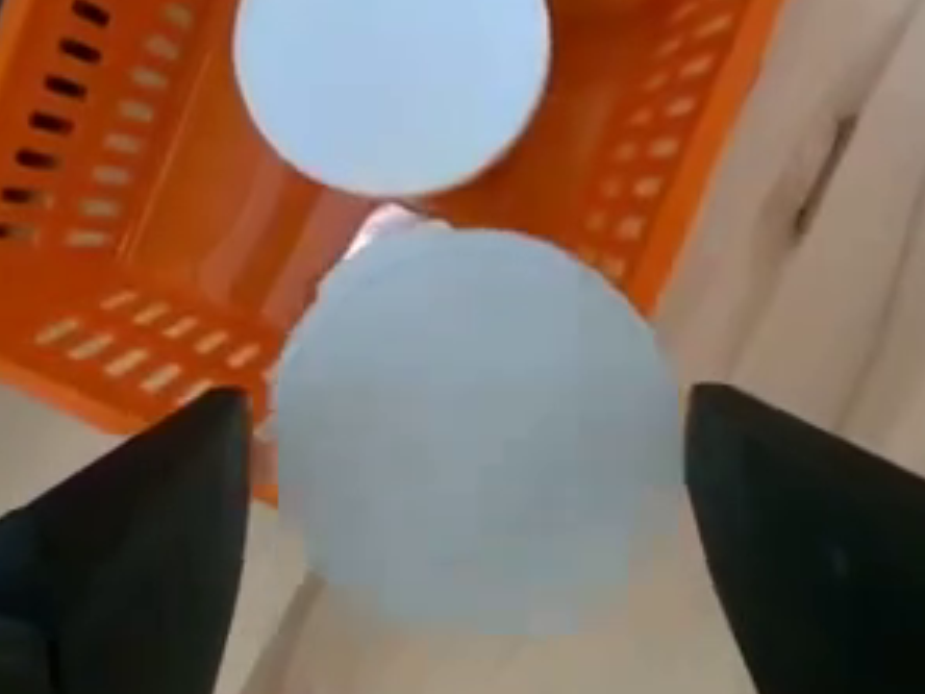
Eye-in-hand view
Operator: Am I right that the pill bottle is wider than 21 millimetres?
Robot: Yes
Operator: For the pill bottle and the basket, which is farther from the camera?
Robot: basket
